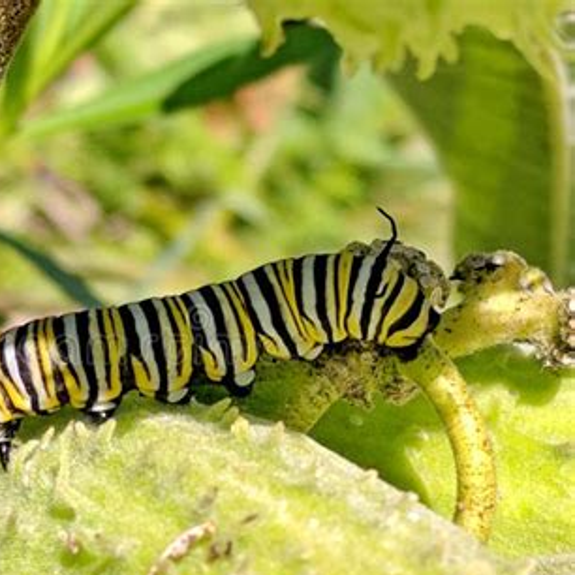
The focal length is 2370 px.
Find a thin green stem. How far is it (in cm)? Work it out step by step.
Location: (461, 436)
Opposite edges: (429, 339), (487, 538)
Size in pixels = sqrt((487 - 429)^2 + (538 - 339)^2) = 207 px
Physical size: about 1.6 cm
Distance = focal length * physical size / size in pixels = 2370 * 1.6 / 207 = 18.3 cm
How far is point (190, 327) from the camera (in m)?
0.193
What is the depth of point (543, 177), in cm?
26.8
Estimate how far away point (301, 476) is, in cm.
17.4
